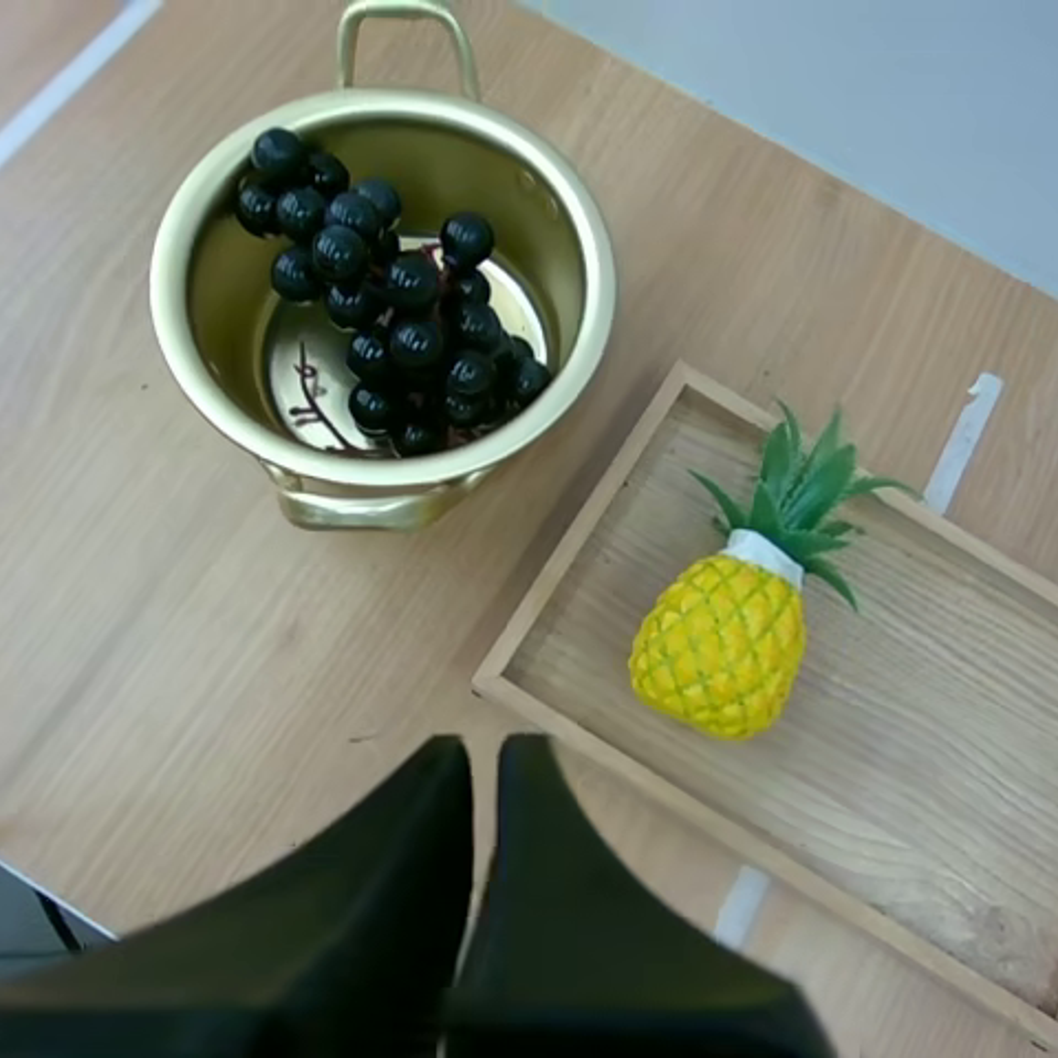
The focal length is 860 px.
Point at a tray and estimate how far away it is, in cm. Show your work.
Position in the image: (975, 752)
Edges: (775, 876), (983, 546)
Apparent size = √((983 - 775)² + (876 - 546)²) = 390 px
Physical size ≈ 16.0 cm
Distance = focal length · physical size / apparent size = 860 · 16.0 / 390 = 35.3 cm
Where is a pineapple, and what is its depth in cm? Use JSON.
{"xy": [721, 640], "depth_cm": 28.9}
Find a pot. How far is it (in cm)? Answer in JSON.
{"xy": [210, 309], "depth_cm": 32.8}
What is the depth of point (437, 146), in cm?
34.8
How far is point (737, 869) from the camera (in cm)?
33.4
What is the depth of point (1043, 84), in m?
0.460
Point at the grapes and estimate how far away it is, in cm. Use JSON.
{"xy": [375, 289], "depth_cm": 31.6}
